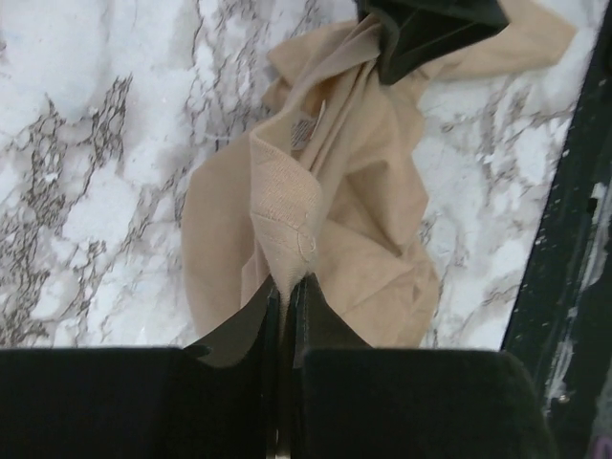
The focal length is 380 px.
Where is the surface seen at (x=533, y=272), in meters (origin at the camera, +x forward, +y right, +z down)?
(0.356, 0.214, 0.036)

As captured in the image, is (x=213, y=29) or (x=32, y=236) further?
(x=213, y=29)

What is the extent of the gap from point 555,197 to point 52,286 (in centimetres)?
43.9

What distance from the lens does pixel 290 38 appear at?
30.1 centimetres

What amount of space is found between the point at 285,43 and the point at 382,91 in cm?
9.4

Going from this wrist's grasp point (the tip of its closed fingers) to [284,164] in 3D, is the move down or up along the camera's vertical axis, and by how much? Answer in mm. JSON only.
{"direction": "up", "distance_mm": 42}

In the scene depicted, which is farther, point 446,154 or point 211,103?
point 446,154

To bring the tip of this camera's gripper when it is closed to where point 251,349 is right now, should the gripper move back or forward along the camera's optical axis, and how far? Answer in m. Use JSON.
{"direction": "back", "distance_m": 0.074}

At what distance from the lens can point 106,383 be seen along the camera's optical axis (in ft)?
0.103

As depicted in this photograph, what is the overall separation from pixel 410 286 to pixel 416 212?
57 millimetres

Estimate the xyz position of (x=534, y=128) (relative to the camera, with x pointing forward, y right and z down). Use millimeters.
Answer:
(356, 215, -101)

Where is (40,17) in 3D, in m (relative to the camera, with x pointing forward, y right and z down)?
(0.261, -0.189, -0.152)

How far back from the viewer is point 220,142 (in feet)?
0.949

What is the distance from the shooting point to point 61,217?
26.4cm

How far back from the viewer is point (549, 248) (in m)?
0.360

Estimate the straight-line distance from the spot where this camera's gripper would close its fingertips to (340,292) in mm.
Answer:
114

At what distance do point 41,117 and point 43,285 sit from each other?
119 millimetres

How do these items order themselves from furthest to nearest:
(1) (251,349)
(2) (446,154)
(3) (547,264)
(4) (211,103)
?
1. (3) (547,264)
2. (2) (446,154)
3. (4) (211,103)
4. (1) (251,349)

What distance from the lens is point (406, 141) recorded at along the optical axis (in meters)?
0.281

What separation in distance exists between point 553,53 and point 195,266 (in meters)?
0.372

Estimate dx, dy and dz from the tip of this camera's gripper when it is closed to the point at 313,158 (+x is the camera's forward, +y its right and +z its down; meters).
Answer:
(0.048, 0.009, -0.058)

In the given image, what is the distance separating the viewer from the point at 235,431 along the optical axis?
56 mm

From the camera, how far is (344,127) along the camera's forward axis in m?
0.213

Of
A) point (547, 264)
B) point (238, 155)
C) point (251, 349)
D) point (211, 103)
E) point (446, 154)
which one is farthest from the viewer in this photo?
point (547, 264)

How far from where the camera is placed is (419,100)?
0.310 m

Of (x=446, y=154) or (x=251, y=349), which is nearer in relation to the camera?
(x=251, y=349)

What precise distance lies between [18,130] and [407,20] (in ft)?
0.866
